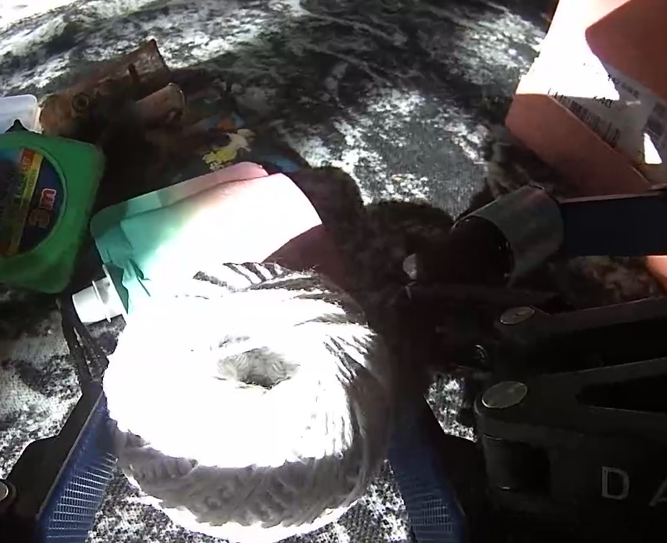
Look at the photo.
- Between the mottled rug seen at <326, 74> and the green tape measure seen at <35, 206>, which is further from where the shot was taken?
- the mottled rug
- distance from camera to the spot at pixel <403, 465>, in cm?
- 9.9 cm
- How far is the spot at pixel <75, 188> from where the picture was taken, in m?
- 0.152 m
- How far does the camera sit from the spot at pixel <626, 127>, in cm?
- 20.4 cm
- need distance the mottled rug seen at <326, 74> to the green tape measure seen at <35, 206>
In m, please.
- 0.177 m
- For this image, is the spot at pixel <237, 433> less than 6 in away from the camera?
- yes
